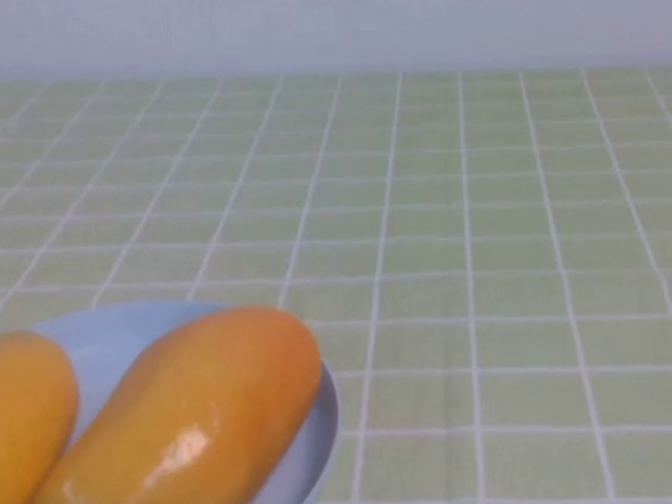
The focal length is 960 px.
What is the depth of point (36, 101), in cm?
70.3
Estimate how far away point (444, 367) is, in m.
0.421
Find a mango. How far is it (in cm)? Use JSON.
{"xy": [208, 407], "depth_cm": 32.7}
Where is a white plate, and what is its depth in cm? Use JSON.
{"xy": [103, 340], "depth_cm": 43.6}
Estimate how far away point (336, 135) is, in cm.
64.5
